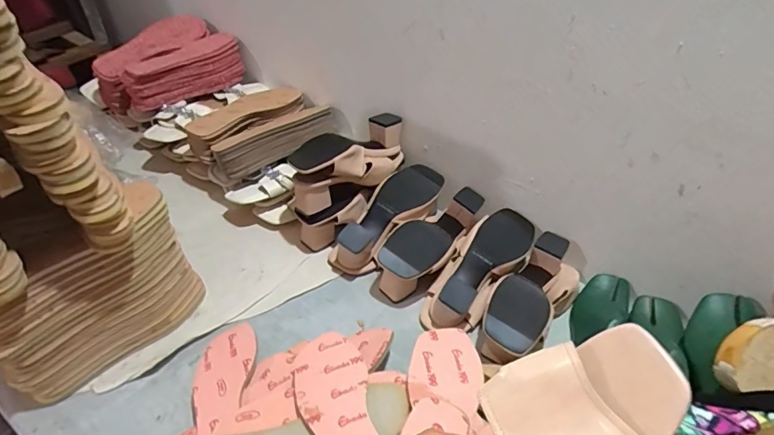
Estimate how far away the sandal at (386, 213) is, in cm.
78.1
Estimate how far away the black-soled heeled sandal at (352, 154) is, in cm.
77.3
